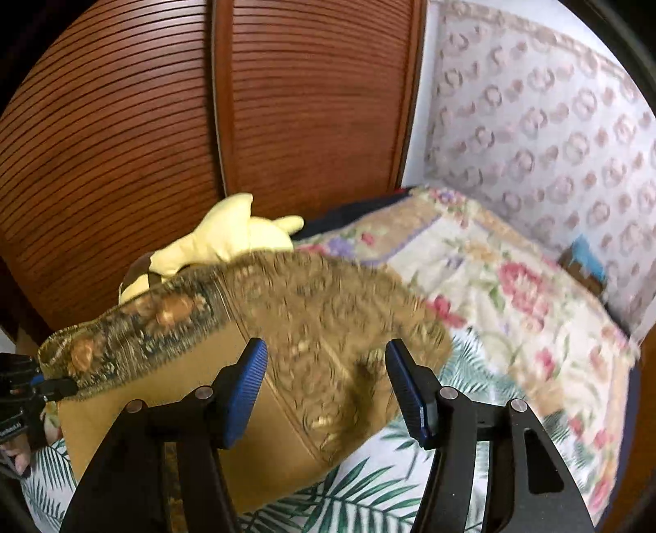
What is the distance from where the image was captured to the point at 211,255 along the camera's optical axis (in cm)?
37.6

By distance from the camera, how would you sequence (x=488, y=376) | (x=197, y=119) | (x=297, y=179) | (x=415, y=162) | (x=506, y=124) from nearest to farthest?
(x=488, y=376) < (x=197, y=119) < (x=297, y=179) < (x=506, y=124) < (x=415, y=162)

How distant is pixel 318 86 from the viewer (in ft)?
1.795

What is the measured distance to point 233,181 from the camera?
57.9 centimetres

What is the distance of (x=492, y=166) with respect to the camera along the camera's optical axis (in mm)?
1294

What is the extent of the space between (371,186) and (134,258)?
0.853 metres

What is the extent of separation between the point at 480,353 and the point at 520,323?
0.947 feet

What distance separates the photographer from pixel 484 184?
1400mm

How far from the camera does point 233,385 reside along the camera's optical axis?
0.255 feet

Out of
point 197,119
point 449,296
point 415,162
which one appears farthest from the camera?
point 415,162

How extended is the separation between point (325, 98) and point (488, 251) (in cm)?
72.7

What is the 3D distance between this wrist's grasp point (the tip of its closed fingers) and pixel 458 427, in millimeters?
82

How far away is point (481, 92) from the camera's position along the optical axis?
1071mm

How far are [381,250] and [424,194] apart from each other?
1.574ft

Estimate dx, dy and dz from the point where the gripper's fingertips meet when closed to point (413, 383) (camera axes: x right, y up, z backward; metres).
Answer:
(0.029, 0.000, 0.050)

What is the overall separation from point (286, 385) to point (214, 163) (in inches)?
23.75

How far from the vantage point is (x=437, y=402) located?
6.9 cm

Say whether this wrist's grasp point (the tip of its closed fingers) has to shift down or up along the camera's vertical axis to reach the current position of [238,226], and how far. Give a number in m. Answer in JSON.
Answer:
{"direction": "up", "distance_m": 0.124}

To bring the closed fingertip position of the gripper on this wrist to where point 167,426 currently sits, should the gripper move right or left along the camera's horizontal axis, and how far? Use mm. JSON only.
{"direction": "left", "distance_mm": 48}

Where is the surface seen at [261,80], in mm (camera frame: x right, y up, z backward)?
(-152, 469, -449)

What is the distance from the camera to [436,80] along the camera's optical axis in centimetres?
125.1

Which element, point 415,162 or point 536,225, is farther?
point 415,162

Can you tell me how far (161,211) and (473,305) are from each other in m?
0.828

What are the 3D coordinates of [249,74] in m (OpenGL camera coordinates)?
(-0.177, 0.469, -0.418)

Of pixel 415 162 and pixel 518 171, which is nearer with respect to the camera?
pixel 518 171

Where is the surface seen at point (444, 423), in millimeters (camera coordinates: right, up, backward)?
(36, -44, -63)
